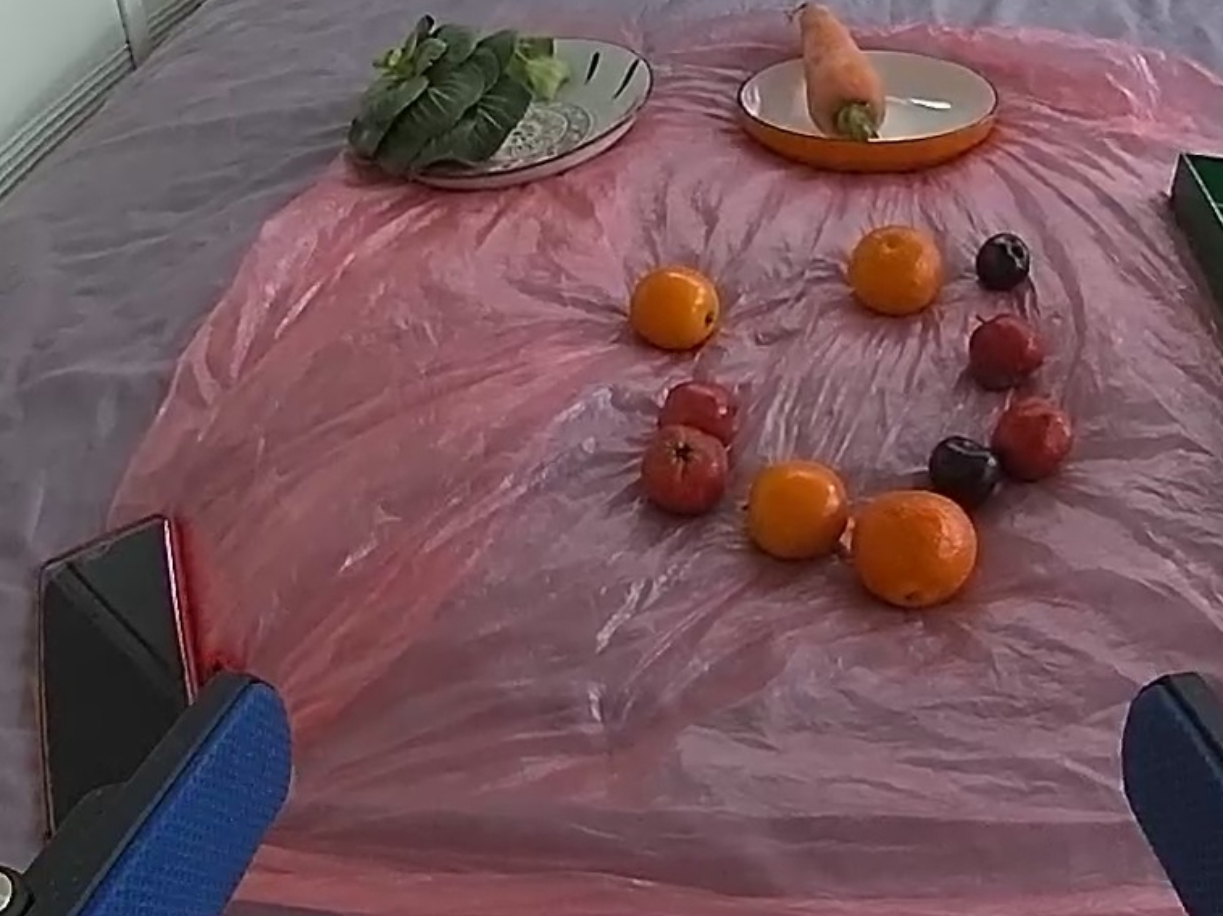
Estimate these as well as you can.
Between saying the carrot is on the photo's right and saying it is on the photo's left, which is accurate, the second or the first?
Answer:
the first
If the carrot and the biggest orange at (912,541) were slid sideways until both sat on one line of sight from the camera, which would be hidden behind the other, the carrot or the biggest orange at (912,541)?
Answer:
the carrot
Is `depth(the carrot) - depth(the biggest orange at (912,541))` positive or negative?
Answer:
positive
